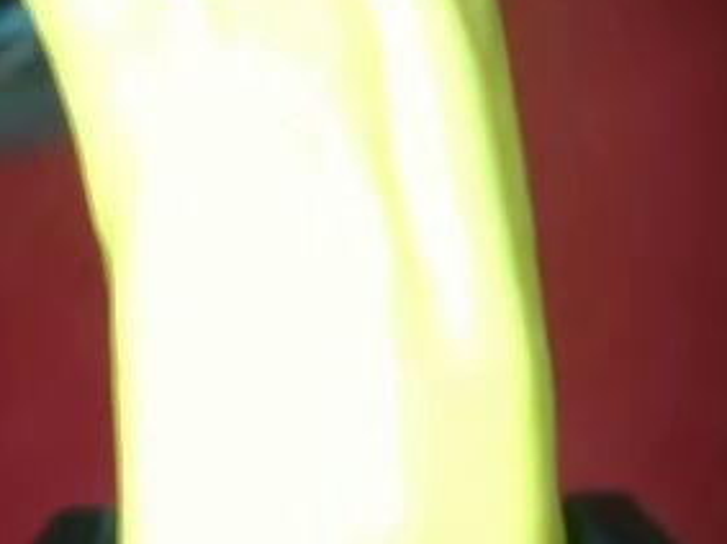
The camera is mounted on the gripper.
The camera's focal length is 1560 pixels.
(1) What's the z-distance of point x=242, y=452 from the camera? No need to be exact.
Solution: 10 cm.
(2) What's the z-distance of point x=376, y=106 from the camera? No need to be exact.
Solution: 10 cm.
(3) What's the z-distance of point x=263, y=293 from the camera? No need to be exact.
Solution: 10 cm.
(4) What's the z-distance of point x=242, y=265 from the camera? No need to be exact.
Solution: 10 cm.
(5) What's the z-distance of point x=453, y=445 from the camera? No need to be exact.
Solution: 10 cm.
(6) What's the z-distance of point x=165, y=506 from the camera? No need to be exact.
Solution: 10 cm.
